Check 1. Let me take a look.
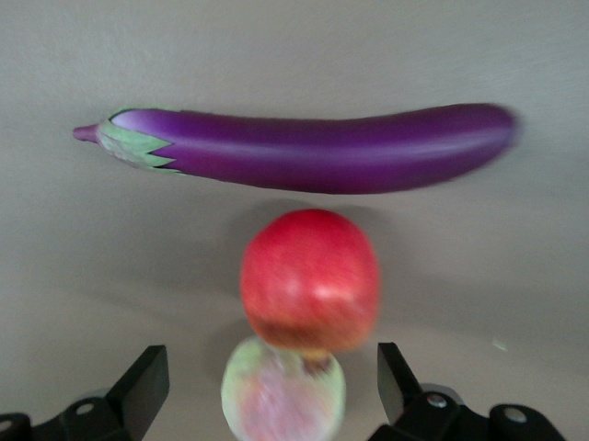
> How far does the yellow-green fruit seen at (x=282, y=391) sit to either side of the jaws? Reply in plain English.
It comes to 0.3 centimetres to the right.
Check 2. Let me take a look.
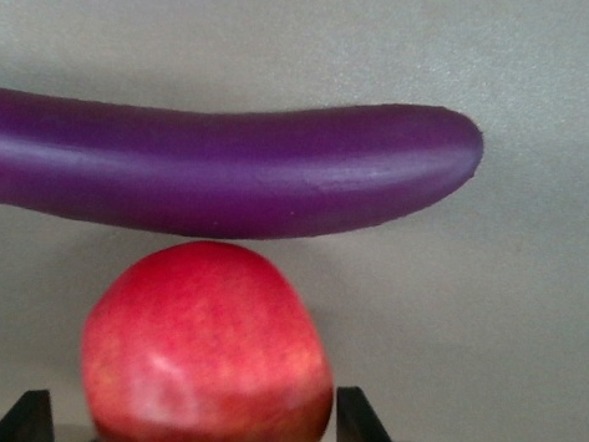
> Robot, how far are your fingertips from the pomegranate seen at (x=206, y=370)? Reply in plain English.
Looks like 4.5 centimetres.
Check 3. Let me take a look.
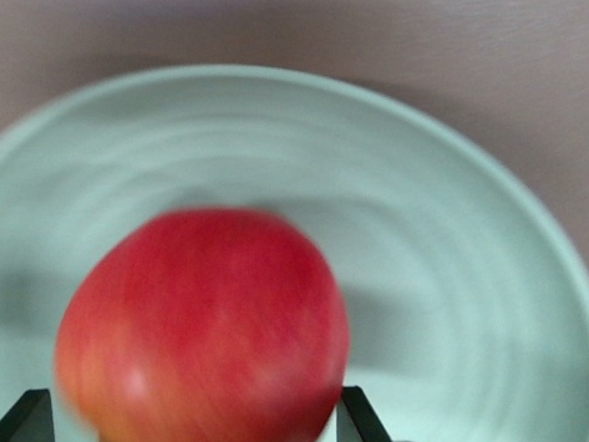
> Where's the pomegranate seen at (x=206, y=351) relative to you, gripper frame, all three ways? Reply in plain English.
Travel 0.5 centimetres to the right, 3.2 centimetres up and 4.0 centimetres back.
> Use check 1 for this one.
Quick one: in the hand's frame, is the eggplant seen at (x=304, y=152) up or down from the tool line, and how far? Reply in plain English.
9.3 centimetres up in the tool frame.
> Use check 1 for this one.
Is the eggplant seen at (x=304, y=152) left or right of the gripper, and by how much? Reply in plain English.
Roughly 1.5 centimetres to the right for the eggplant seen at (x=304, y=152).
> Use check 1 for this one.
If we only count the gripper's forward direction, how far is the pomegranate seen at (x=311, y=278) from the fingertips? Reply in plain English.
Looks like 1.1 centimetres.
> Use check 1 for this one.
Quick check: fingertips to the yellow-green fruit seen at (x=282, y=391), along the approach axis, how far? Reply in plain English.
Something like 3.5 centimetres.
